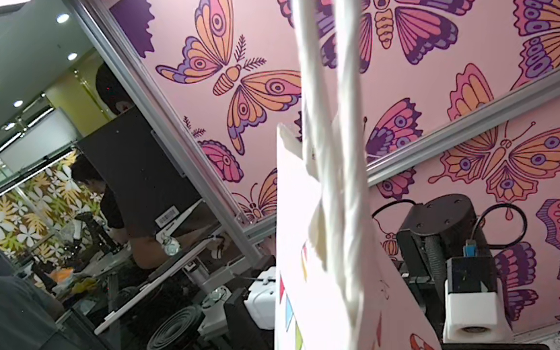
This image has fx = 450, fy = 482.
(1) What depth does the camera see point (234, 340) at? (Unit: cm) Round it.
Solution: 58
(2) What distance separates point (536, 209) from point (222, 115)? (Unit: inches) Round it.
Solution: 23
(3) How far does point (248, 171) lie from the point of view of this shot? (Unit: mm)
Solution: 878
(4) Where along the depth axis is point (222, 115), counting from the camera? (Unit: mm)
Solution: 850
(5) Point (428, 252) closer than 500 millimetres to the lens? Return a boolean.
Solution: true
